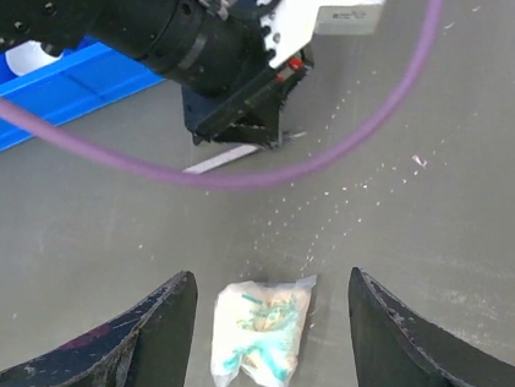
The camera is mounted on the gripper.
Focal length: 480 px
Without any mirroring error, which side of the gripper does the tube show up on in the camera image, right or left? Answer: left
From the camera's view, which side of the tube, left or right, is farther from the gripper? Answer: left
